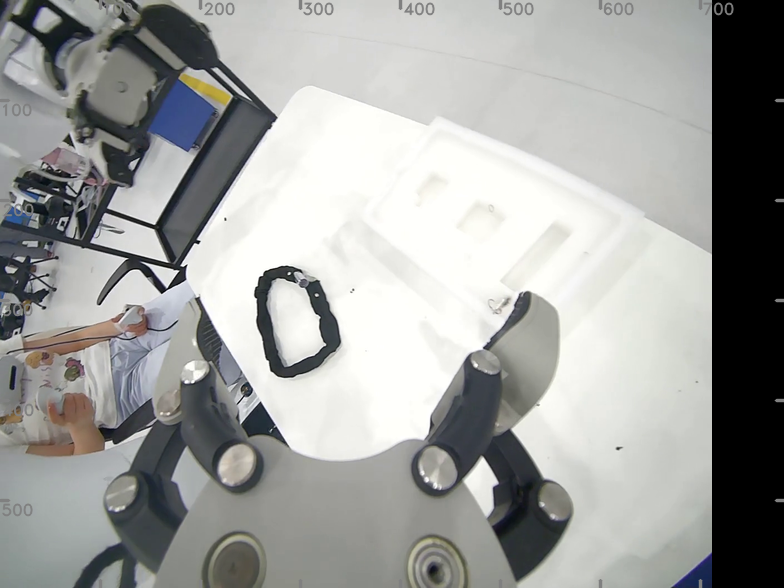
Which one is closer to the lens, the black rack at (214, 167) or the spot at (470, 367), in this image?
The spot at (470, 367)
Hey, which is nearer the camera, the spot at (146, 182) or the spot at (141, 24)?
The spot at (141, 24)
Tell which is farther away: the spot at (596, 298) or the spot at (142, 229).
The spot at (142, 229)
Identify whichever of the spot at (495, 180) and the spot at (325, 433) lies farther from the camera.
The spot at (325, 433)
